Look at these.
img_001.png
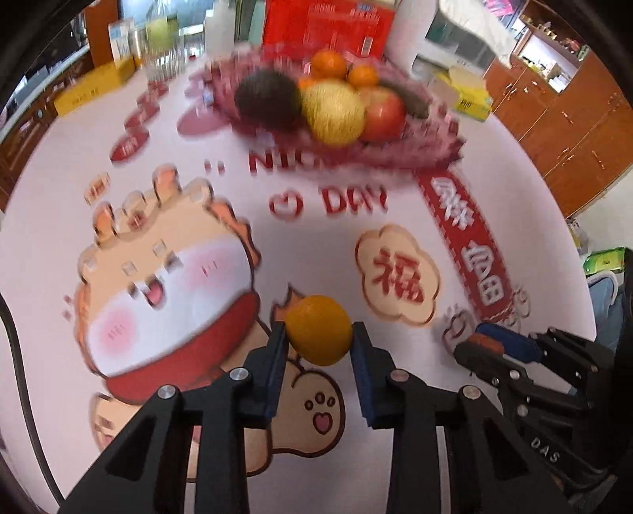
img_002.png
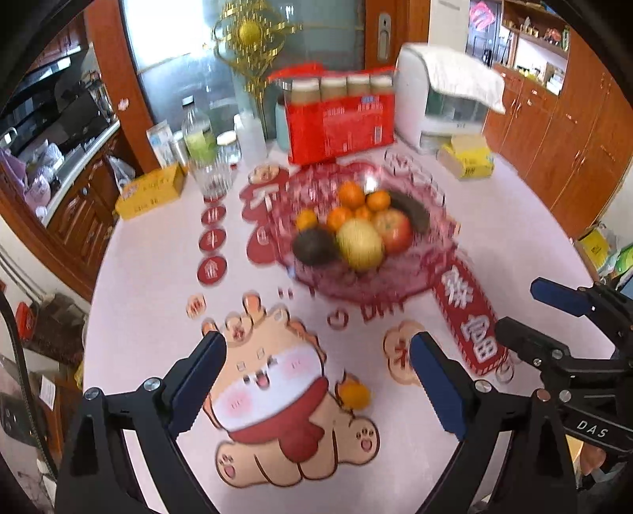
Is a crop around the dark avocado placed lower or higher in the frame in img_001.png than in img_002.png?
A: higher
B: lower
A
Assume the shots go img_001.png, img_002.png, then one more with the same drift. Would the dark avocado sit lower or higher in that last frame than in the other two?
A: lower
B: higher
A
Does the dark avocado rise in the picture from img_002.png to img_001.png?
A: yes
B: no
A
